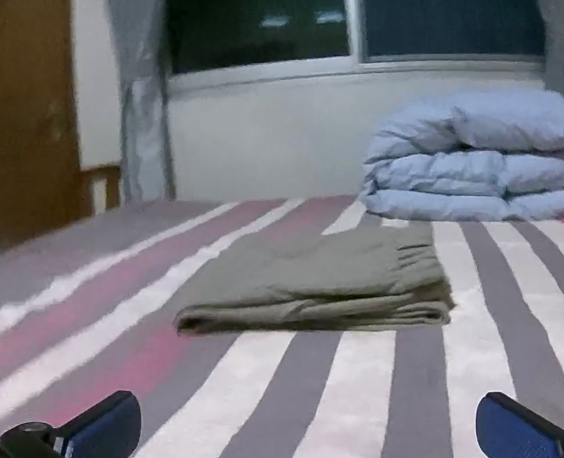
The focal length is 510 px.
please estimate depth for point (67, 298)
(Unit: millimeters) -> Around 714 mm
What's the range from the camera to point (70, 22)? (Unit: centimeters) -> Around 209.3 cm
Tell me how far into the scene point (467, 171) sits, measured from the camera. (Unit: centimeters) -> Around 101.9 cm
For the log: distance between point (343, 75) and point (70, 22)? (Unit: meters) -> Around 1.278 m
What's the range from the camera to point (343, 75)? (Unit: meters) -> Around 1.969 m
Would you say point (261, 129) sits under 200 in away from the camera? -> Yes
